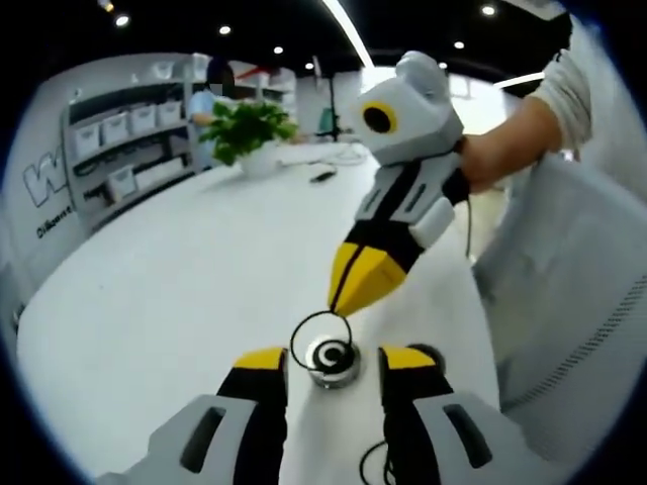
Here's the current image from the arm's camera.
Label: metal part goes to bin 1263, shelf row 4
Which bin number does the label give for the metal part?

Bin 1263

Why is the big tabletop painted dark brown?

It isn't brown; the tabletop is white.

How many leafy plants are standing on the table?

There is one leafy plant on the table.

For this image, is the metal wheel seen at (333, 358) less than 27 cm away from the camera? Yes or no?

Yes

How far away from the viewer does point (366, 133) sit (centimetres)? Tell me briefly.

Relative to the camera, point (366, 133) sits at a depth of 14.9 cm.

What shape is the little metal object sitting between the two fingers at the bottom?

Round

